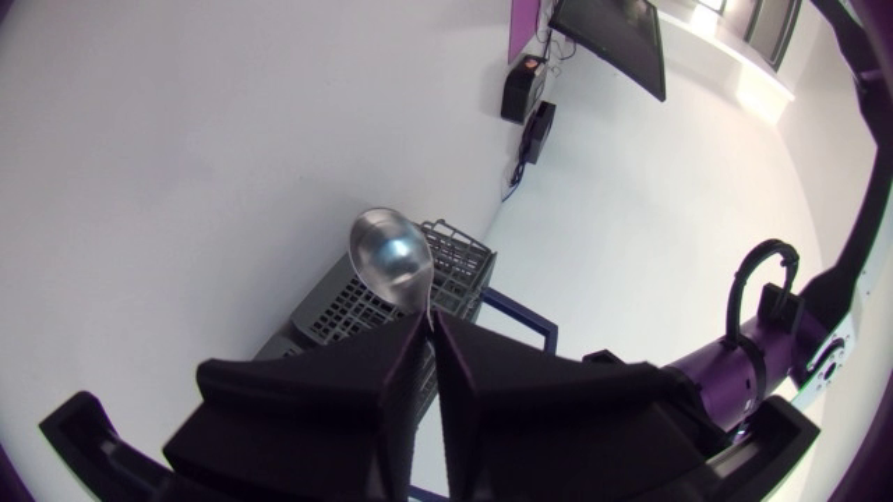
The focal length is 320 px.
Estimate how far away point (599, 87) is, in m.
1.405
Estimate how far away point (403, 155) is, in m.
0.311
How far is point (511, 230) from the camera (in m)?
0.975
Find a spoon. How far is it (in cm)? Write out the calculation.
Pixel: (388, 250)
Edges: (353, 268), (433, 268)
Size in pixels = 433 − 353 = 80 px
True size ≈ 2.6 cm
Depth = focal length × true size / size in pixels = 320 × 2.6 / 80 = 10.4 cm
